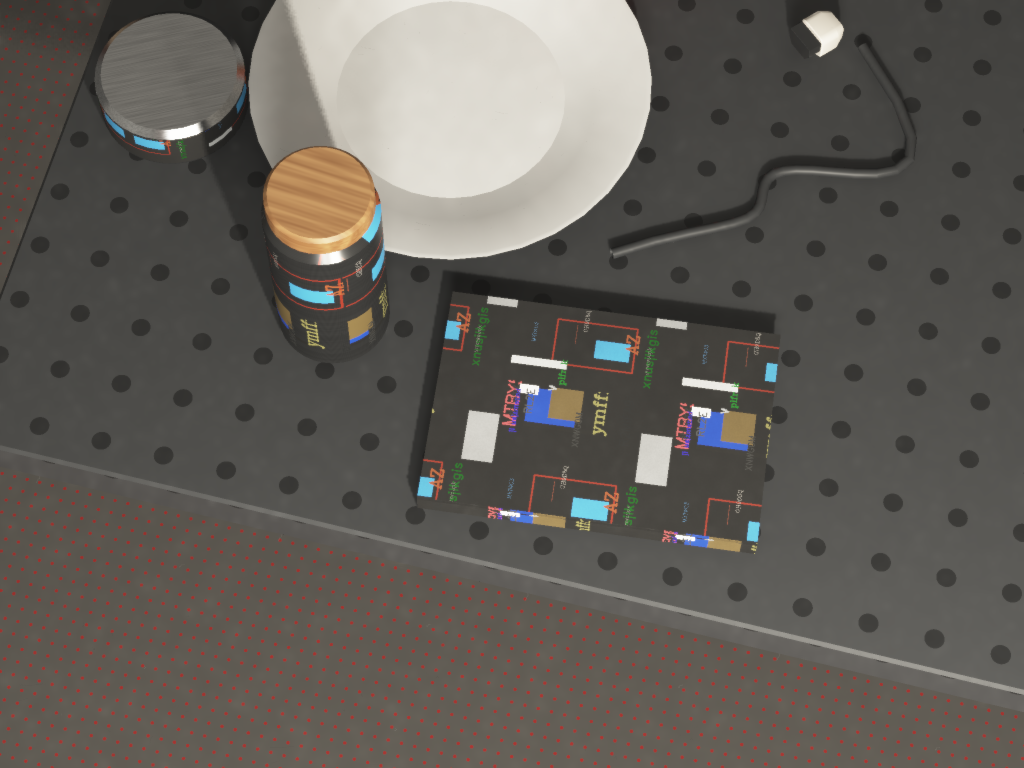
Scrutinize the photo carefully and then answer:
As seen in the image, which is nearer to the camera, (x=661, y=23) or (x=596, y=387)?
(x=596, y=387)

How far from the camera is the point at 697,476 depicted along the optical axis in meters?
1.369

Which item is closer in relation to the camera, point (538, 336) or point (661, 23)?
point (538, 336)

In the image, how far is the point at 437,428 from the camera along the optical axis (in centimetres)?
138.0

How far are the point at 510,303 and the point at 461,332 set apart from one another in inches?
1.27

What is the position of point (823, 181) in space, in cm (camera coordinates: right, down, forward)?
(17.8, -11.5, 146.0)

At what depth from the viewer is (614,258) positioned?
1.436 m

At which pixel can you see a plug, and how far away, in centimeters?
(816, 34), 148.0 centimeters

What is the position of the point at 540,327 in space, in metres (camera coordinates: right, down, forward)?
(0.016, -0.031, 1.406)

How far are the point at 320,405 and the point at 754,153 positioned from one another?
291mm

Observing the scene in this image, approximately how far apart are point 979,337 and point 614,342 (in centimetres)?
20.4

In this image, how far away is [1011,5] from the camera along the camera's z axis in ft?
4.956

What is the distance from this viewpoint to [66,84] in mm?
2251

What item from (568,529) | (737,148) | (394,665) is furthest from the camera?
(394,665)

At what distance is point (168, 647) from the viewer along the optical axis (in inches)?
80.05

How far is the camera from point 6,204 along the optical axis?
7.218ft

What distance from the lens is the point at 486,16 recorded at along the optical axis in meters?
1.501
